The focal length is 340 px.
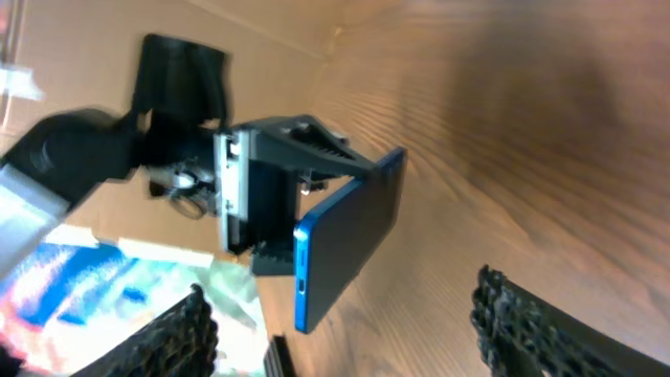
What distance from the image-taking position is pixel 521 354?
62 mm

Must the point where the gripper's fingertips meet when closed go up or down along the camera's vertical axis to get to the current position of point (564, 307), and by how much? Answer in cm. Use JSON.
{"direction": "down", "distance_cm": 4.9}

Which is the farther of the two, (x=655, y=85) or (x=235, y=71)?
(x=235, y=71)

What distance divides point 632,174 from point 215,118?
0.306 meters

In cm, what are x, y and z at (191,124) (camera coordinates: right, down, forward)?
(-11.2, -5.0, 26.9)

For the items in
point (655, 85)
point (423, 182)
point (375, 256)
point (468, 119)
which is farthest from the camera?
point (375, 256)

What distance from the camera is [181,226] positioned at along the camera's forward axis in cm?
88.8

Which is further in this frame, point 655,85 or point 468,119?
point 468,119

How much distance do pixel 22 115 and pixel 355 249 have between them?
33.34 inches

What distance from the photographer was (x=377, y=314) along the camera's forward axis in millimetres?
412

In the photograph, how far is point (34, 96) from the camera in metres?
0.706

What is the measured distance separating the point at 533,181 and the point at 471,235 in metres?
0.074

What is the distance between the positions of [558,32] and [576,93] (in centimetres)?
6.8

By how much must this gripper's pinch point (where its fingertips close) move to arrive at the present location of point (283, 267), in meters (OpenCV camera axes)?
(-0.035, 0.024, 0.154)

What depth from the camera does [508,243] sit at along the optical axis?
11.23 inches

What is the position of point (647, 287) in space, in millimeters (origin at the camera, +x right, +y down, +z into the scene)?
(187, 59, 200)

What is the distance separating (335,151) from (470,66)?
0.799 ft

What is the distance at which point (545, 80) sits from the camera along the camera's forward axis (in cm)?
29.5

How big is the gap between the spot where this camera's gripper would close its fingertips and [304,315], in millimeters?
90

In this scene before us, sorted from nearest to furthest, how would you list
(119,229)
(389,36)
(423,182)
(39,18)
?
(423,182) → (389,36) → (39,18) → (119,229)

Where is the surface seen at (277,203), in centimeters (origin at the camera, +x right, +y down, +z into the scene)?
(-4.3, 1.3, 27.4)

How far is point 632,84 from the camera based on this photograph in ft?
0.769

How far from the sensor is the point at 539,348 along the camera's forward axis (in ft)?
0.212

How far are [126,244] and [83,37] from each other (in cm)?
48.6

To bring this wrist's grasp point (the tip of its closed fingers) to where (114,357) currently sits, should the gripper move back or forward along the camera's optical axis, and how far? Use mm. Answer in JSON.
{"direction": "back", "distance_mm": 34}

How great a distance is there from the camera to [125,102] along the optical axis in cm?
75.8

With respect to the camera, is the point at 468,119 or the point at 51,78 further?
the point at 51,78
